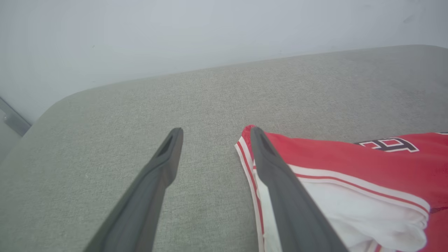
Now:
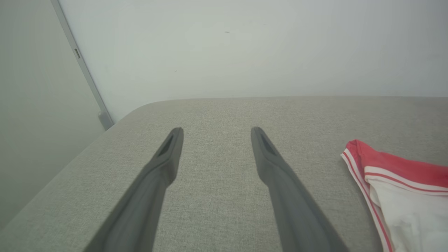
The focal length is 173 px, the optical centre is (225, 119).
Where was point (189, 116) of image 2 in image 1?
[121, 110]
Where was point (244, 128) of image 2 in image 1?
[192, 117]
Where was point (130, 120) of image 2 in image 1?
[41, 129]
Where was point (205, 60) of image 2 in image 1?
[128, 27]
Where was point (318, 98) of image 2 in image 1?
[266, 65]
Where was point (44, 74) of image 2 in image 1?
out of view
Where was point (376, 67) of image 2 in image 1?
[316, 21]
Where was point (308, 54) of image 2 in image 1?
[250, 11]
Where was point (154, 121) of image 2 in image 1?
[74, 126]
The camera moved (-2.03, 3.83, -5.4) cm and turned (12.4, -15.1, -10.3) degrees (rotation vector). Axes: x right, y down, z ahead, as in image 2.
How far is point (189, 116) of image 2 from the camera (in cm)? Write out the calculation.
Match in image 1: (121, 110)
Lens distortion: small
With the camera's turn undone = (121, 110) rotated by (-12.4, 15.1, 10.3) degrees = (175, 134)
Parallax in y = 134 − 116 = 18 px
Pixels from centre = 134 − 119 = 15 px
Depth = (focal length × move down − pixels from centre × move ahead) ÷ parallax = (173 × 3.83 − 15 × (-5.4)) ÷ 18 = (662.59 − (-81)) ÷ 18 = 743.59 ÷ 18 = 41.3 cm
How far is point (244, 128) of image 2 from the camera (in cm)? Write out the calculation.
Match in image 1: (192, 117)
Lens distortion: small
With the camera's turn undone = (192, 117) rotated by (-12.4, 15.1, 10.3) degrees = (235, 153)
Parallax in y = 153 − 128 = 25 px
Pixels from centre = 153 − 119 = 34 px
Depth = (focal length × move down − pixels from centre × move ahead) ÷ parallax = (173 × 3.83 − 34 × (-5.4)) ÷ 25 = (662.59 − (-183.6)) ÷ 25 = 846.19 ÷ 25 = 33.8 cm
